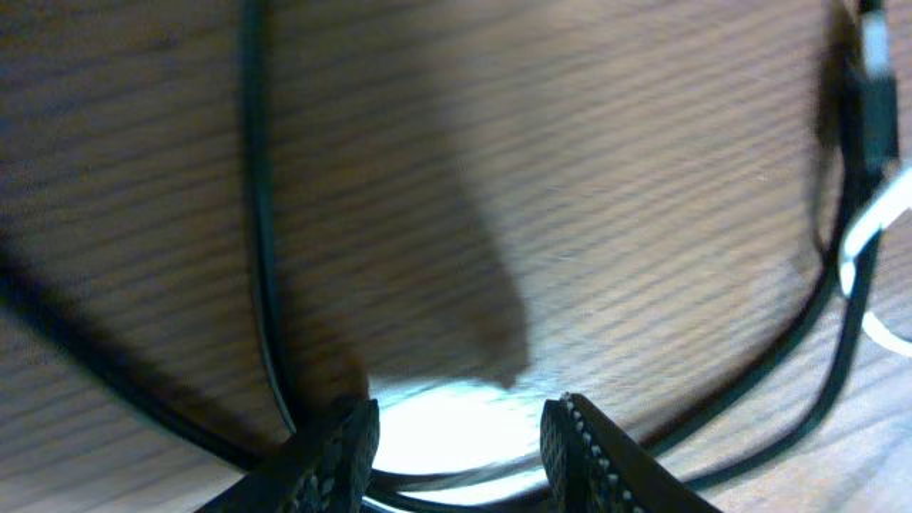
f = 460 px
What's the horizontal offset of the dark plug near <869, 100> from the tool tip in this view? The left/right gap between the gripper fingers and the dark plug near <869, 100> measures 105 mm right.
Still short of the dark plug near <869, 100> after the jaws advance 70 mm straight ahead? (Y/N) N.
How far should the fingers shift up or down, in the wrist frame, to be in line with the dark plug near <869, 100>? Seen from the wrist camera, the dark plug near <869, 100> sits off the gripper axis vertically, at 57 mm up.
